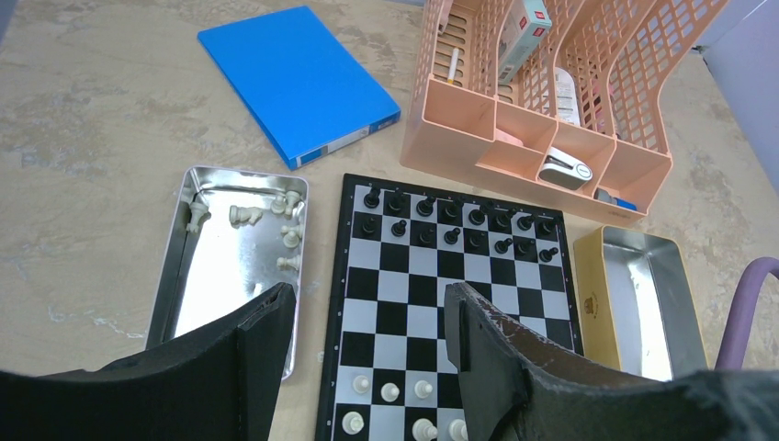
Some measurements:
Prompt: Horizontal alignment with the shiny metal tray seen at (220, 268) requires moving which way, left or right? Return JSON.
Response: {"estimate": "left"}

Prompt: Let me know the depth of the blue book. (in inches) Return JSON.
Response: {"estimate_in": 19}

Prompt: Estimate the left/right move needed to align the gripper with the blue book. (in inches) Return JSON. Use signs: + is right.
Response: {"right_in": -3}

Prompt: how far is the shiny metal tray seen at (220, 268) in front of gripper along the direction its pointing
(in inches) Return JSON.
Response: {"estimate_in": 6}

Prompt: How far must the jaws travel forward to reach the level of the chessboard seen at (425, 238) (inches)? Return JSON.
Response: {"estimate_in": 8}

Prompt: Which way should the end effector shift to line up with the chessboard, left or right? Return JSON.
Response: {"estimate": "right"}

